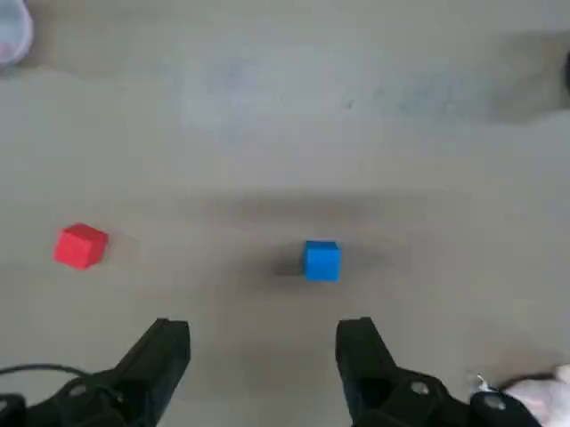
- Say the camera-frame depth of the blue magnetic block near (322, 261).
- 37.0 cm.
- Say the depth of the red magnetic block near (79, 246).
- 36.0 cm.
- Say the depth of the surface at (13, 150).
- 37.3 cm.
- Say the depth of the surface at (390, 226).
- 39.8 cm.
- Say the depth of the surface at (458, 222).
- 39.8 cm.
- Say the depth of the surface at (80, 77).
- 35.8 cm.
